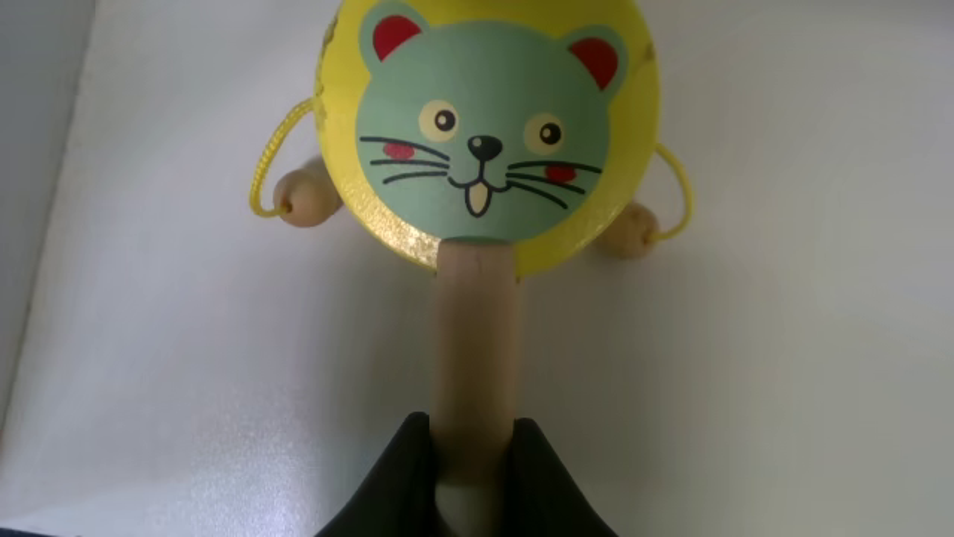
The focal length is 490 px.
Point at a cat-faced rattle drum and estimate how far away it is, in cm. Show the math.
Pixel: (482, 103)
Opposite edges: (327, 34), (585, 245)
Span in the image = √((585 − 327)² + (245 − 34)²) = 333 px
Actual span ≈ 5.5 cm
Depth = focal length × actual span / span in the image = 490 × 5.5 / 333 = 8.1 cm
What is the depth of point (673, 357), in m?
0.111
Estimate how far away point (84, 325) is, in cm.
10.6
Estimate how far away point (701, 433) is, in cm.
11.0
